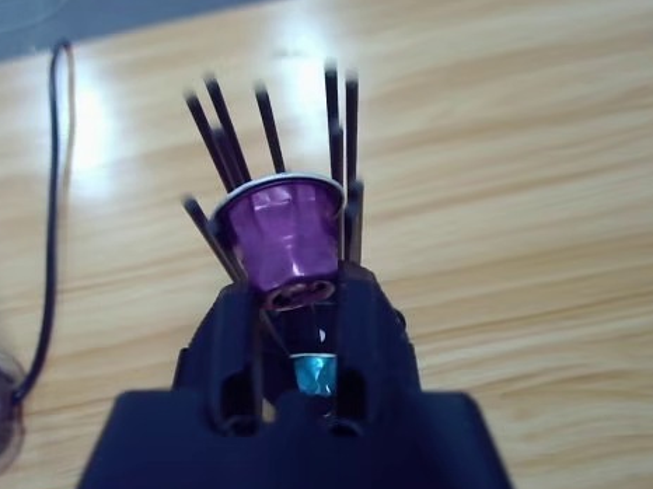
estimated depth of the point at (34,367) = 27.8 cm
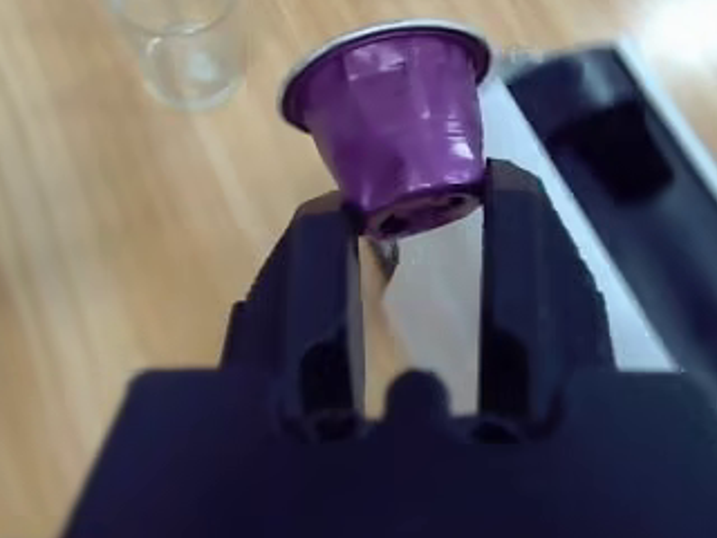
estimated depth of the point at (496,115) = 22.2 cm
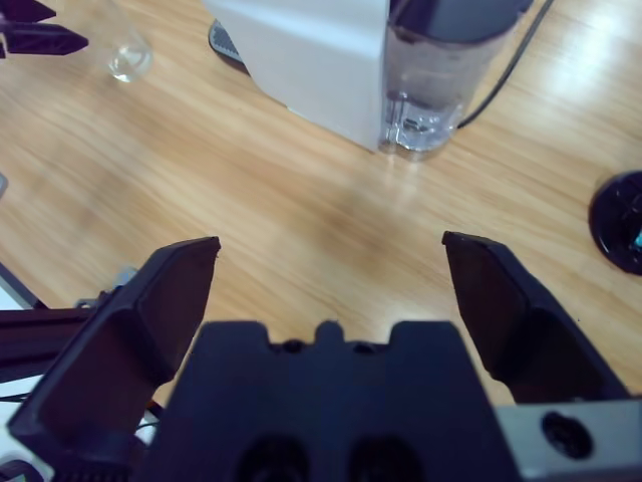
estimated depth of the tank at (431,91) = 22.3 cm
